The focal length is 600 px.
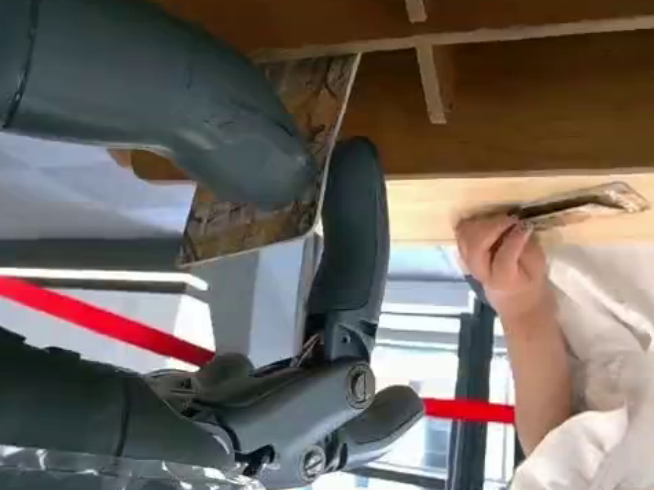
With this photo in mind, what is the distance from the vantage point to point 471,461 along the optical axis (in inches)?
130.10

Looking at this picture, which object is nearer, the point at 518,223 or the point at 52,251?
the point at 518,223

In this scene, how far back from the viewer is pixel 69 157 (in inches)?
100.62

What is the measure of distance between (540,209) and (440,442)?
3386 millimetres

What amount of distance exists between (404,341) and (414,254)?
39.63 inches

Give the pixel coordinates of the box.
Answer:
(625, 69)

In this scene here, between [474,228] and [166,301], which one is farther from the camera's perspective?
[166,301]

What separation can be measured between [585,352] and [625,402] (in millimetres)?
77

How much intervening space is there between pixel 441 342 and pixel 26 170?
2618 millimetres

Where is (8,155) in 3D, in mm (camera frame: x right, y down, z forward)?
(-1431, -402, 2635)

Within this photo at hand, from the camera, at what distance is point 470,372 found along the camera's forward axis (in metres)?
3.58

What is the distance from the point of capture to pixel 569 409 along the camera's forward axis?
2.545 ft

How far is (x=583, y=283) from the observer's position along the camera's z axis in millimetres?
741

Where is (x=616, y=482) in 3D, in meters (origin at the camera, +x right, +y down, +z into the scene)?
(0.361, 0.298, 0.743)

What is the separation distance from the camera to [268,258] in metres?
1.38

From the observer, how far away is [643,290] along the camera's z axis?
74.1cm

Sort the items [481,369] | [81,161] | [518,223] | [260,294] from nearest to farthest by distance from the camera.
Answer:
[518,223] → [260,294] → [81,161] → [481,369]

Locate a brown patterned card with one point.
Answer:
[260, 223]

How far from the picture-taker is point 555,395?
76.6cm
